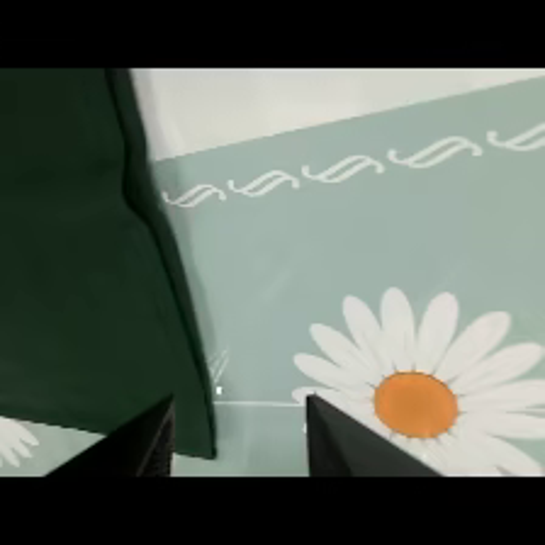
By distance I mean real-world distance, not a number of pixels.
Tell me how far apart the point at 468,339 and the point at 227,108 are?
13.9 cm

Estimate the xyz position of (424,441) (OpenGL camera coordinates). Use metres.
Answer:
(0.089, -0.065, -0.263)

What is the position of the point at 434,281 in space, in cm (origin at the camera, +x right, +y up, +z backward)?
(8.0, 1.0, -22.7)

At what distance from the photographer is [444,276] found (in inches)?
8.83

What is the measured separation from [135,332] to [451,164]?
0.18 metres

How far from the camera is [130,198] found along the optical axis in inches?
10.62

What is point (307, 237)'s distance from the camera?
242mm

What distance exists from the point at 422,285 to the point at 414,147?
0.06 meters

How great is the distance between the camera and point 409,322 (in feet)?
0.78

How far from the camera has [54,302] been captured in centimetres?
32.3

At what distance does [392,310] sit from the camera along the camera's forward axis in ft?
0.79

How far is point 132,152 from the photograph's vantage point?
0.26 m

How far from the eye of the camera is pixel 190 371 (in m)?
0.30

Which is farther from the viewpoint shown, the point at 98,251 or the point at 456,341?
the point at 98,251

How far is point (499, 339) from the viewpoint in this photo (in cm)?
22.6

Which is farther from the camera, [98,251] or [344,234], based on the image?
[98,251]

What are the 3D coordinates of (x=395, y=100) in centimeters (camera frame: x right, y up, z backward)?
(5.9, 7.5, -20.6)

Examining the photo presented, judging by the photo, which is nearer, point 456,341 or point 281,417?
point 456,341

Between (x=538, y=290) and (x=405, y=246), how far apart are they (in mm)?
52

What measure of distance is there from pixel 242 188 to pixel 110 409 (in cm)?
17.6

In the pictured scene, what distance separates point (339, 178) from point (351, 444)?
11.6 cm
